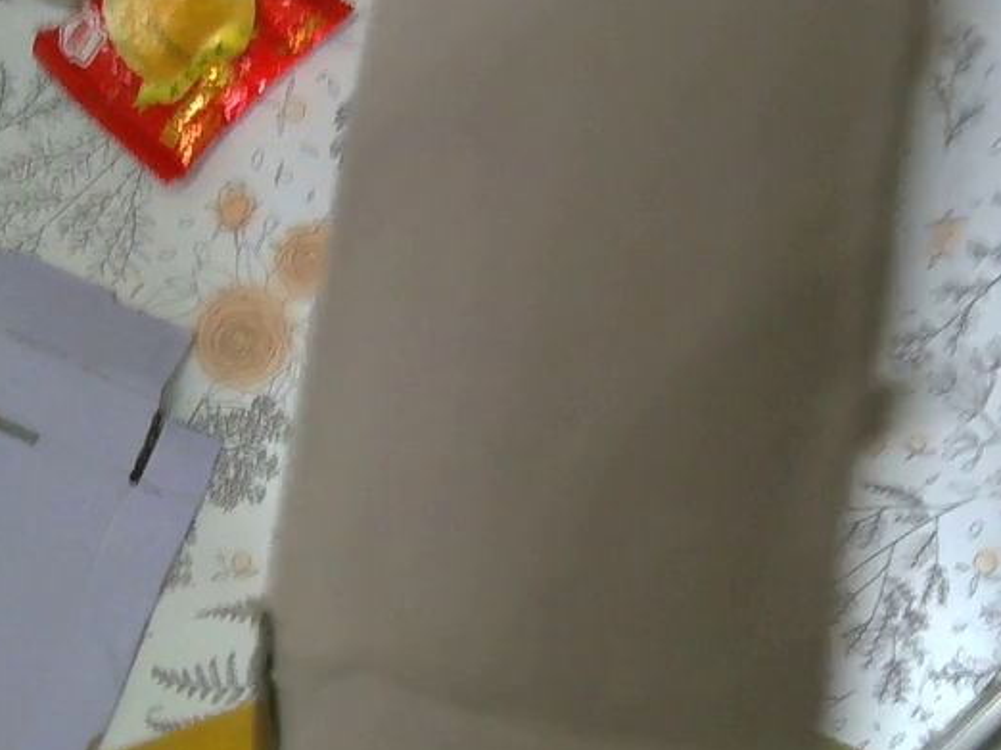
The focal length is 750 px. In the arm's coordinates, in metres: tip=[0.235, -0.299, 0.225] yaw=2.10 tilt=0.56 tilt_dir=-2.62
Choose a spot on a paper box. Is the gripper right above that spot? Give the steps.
Paper box: at (18, 490)
Where the gripper would land: (464, 567)
Error right in the picture ≈ -0.175 m
Error up in the picture ≈ 0.033 m
Picture right, in the arm's axes = (cos(yaw), sin(yaw)) = (cos(2.10), sin(2.10)) = (-0.505, 0.863)
Picture up, in the arm's axes = (-sin(yaw), cos(yaw)) = (-0.863, -0.505)
Move = error right · picture right + error up · picture up = -0.175 · (-0.505, 0.863) + 0.033 · (-0.863, -0.505) = (0.060, -0.168) m
New position = tip + move = (0.235, -0.299) + (0.060, -0.168) = (0.295, -0.467) m
Distance to move = √(0.060² + (-0.168)²) = 0.178 m
Lined up (within 0.02 m)? 0.178 ≥ 0.02, so no
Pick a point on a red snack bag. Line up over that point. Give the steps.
Red snack bag: at (171, 50)
Where the gripper would land: (464, 567)
Error right in the picture ≈ -0.115 m
Error up in the picture ≈ 0.208 m
Picture right, in the arm's axes = (cos(yaw), sin(yaw)) = (cos(2.10), sin(2.10)) = (-0.505, 0.863)
Picture up, in the arm's axes = (-sin(yaw), cos(yaw)) = (-0.863, -0.505)
Move = error right · picture right + error up · picture up = -0.115 · (-0.505, 0.863) + 0.208 · (-0.863, -0.505) = (-0.121, -0.204) m
New position = tip + move = (0.235, -0.299) + (-0.121, -0.204) = (0.114, -0.503) m
Distance to move = √((-0.121)² + (-0.204)²) = 0.237 m
Already lined up (within 0.02 m)? 0.237 ≥ 0.02, so no
